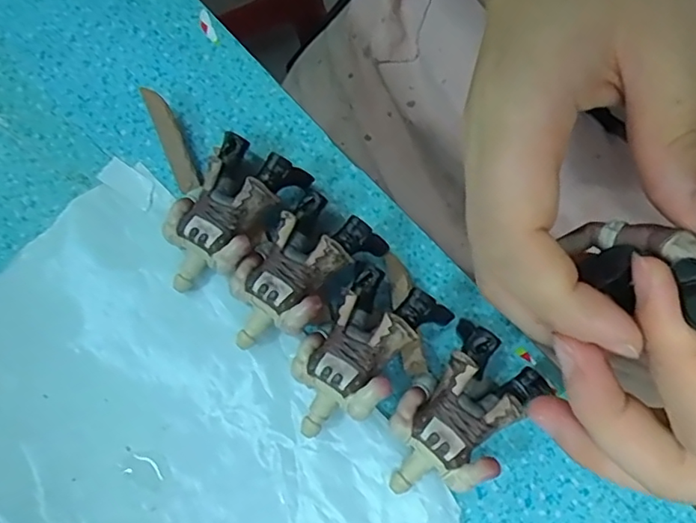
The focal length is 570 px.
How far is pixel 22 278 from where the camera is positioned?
0.213m

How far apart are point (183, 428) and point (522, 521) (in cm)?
12.1

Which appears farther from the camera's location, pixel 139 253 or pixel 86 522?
pixel 139 253

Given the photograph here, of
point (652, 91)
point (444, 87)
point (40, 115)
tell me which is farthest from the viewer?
point (444, 87)

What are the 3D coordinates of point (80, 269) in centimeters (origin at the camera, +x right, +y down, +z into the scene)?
(-10.1, 0.3, 21.5)

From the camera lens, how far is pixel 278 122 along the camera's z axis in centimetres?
23.3

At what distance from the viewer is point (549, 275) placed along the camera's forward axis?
13.8 centimetres

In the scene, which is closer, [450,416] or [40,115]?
[450,416]

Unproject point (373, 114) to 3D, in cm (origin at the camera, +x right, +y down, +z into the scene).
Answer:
(1.7, -10.0, 38.9)

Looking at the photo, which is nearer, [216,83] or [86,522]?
[86,522]

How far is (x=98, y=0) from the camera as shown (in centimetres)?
24.1

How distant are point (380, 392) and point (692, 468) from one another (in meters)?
0.086

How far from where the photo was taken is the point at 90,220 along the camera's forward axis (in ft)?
0.720

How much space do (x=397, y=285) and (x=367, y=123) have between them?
0.684 ft

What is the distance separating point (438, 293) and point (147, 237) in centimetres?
11.3

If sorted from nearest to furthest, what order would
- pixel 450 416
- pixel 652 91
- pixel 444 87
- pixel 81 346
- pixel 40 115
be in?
pixel 652 91 → pixel 450 416 → pixel 81 346 → pixel 40 115 → pixel 444 87

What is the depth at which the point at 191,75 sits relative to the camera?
0.777 ft

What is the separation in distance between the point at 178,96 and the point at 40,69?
0.058 metres

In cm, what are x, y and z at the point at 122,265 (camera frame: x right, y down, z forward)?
(-8.5, 0.2, 21.4)

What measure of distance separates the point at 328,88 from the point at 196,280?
0.799ft

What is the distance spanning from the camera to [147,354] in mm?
207

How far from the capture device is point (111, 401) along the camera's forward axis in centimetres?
20.2

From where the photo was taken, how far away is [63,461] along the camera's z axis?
0.196 meters
